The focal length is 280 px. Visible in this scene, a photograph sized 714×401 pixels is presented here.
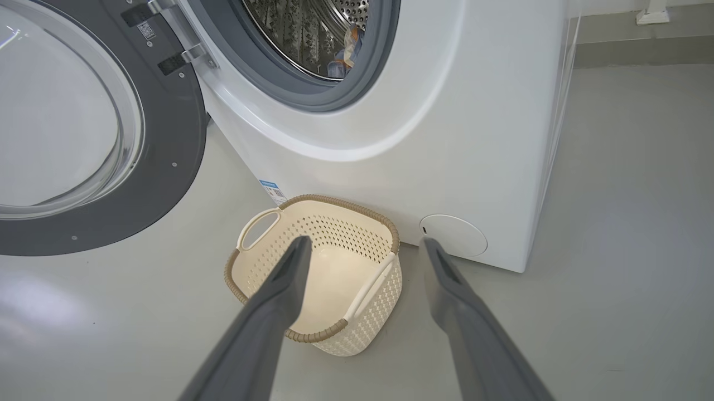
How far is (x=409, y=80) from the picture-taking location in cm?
29.5

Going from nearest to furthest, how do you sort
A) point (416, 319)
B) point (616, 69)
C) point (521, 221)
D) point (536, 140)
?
point (536, 140) → point (521, 221) → point (416, 319) → point (616, 69)

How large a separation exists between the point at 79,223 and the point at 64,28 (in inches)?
11.33

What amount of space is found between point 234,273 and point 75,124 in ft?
1.050

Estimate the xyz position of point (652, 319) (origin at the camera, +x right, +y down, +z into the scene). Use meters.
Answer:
(0.374, 0.154, 0.326)

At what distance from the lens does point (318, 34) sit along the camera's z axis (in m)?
0.540

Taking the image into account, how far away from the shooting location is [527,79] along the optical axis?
0.220m

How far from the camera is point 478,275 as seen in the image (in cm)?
44.3

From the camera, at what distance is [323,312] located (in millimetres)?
496

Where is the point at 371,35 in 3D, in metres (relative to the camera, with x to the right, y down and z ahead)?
(0.014, -0.169, 0.280)

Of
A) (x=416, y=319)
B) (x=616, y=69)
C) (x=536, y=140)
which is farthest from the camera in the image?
(x=616, y=69)

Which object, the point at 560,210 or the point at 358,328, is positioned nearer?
the point at 358,328

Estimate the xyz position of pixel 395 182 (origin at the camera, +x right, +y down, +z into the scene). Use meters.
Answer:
(0.056, -0.024, 0.400)

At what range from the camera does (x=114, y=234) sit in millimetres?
466

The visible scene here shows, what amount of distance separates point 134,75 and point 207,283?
18.76 inches

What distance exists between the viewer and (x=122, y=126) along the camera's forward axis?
40.4cm

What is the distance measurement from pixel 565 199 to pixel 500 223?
24.9 cm

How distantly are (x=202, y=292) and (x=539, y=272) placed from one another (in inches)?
27.48

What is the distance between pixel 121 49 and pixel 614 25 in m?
1.156

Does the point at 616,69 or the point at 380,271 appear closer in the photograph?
the point at 380,271

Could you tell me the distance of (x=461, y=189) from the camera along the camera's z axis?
0.343 m

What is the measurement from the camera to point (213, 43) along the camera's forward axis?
422 millimetres

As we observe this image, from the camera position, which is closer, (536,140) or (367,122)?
(536,140)
